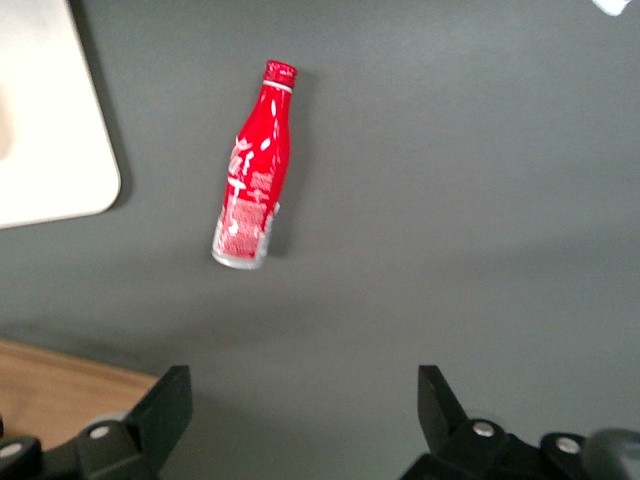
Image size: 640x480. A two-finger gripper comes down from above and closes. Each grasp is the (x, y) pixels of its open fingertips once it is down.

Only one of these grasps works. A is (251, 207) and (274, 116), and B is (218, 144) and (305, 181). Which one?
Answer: B

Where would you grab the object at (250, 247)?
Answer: [[223, 157], [297, 178]]

